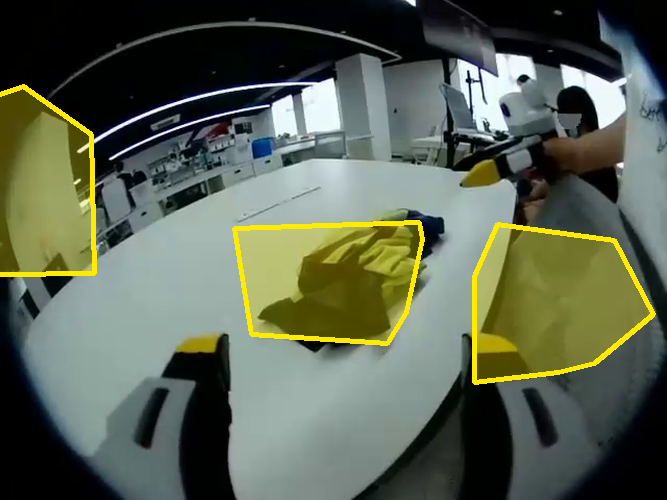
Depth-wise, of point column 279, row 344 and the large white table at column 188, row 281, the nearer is point column 279, row 344.
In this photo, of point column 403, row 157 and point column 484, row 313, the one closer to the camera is point column 484, row 313.
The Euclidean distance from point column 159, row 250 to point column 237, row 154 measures 7 ft.
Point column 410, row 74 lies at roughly 13 ft from the camera.
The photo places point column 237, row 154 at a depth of 8 ft.
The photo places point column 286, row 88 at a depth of 18 ft.
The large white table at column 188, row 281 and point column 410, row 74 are 19 ft apart.
